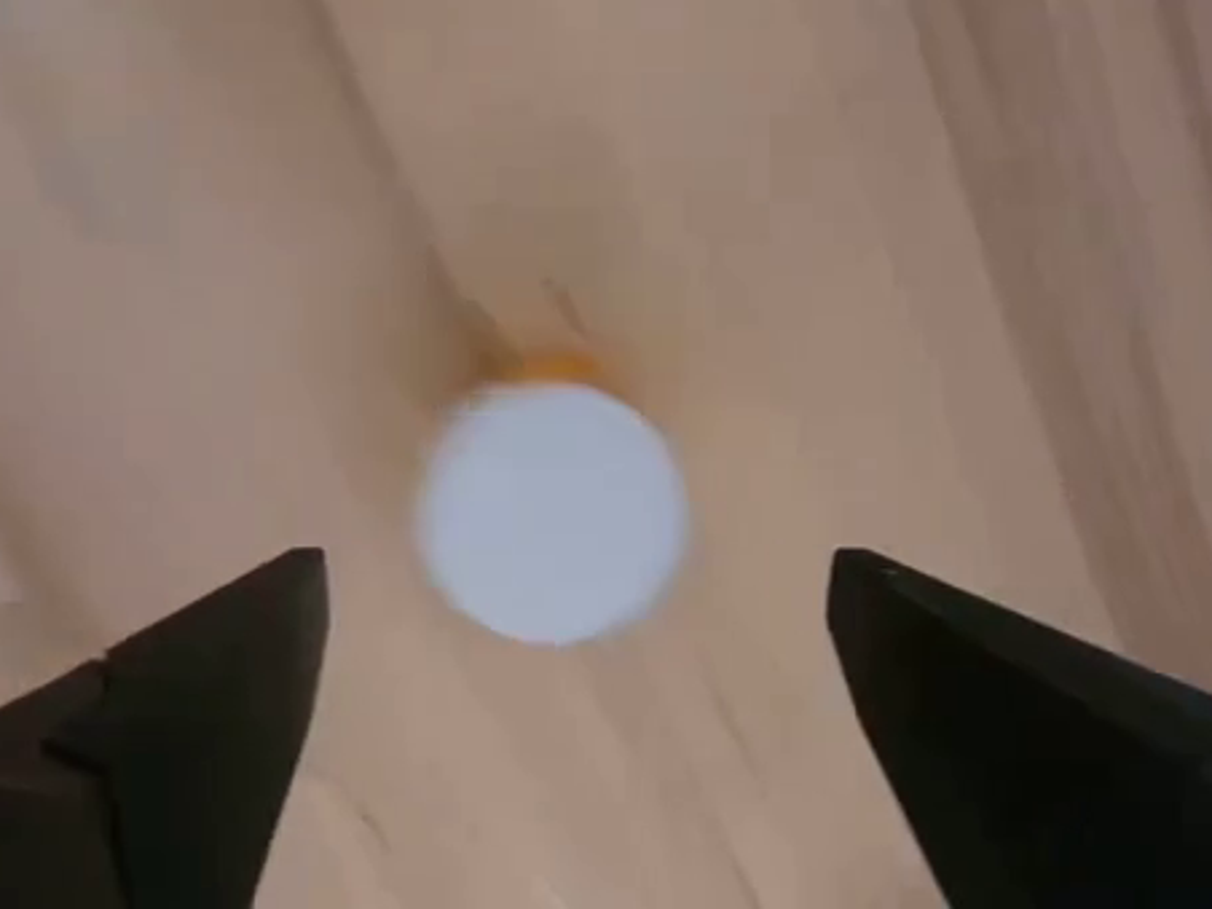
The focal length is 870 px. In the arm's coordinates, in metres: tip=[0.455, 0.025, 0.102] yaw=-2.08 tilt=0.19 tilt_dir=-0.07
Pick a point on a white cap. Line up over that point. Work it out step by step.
White cap: at (553, 510)
Where the gripper would land: (584, 510)
Gap right in the picture ≈ -0.006 m
Gap up in the picture ≈ 0.000 m
Picture right, in the arm's axes = (cos(yaw), sin(yaw)) = (cos(-2.08), sin(-2.08)) = (-0.487, -0.873)
Picture up, in the arm's axes = (-sin(yaw), cos(yaw)) = (0.873, -0.487)
Move = gap right × picture right + gap up × picture up = -0.006 × (-0.487, -0.873) + 0.000 × (0.873, -0.487) = (0.003, 0.005) m
Target = tip + move = (0.455, 0.025) + (0.003, 0.005) = (0.458, 0.030) m
Length of the move = √(0.003² + 0.005²) = 0.006 m
Lined up already (within 0.02 m)? 0.006 < 0.02, so yes
